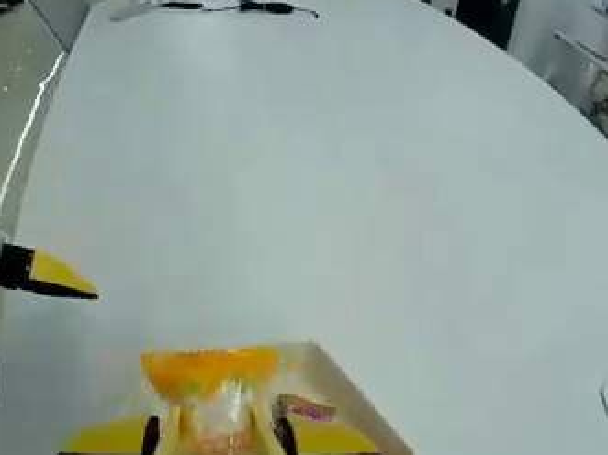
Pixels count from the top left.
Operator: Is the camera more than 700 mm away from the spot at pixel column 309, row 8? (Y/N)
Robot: Y
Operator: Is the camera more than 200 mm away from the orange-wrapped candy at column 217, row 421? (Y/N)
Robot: N
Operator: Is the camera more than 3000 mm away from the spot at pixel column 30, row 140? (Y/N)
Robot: N
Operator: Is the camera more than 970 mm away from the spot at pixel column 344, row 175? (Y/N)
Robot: N
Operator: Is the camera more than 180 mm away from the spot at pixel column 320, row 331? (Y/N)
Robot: Y
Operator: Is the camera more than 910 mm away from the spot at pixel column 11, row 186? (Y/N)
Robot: Y
